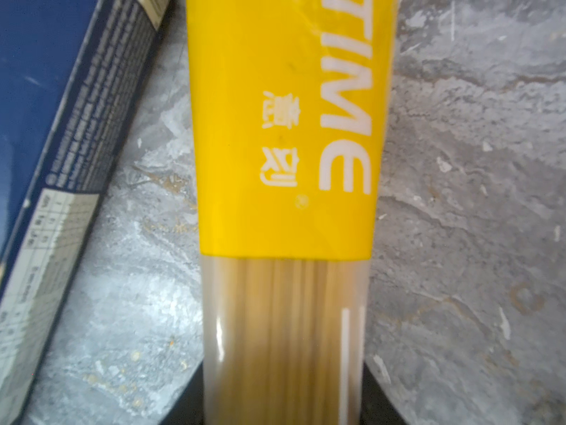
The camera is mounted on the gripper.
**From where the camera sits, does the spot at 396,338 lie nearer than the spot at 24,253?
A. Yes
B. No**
B.

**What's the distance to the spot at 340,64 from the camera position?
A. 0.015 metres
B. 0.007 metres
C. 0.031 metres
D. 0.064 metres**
D.

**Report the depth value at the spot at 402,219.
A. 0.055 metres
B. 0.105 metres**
B.

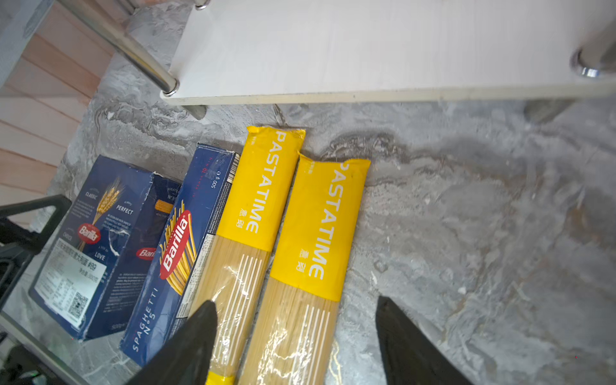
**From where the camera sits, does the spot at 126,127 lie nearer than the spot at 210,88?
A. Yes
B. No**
B.

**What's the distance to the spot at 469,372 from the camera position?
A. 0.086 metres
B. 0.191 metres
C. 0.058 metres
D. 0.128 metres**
B.

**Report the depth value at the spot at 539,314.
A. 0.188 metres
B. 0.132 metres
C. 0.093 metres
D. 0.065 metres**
A.

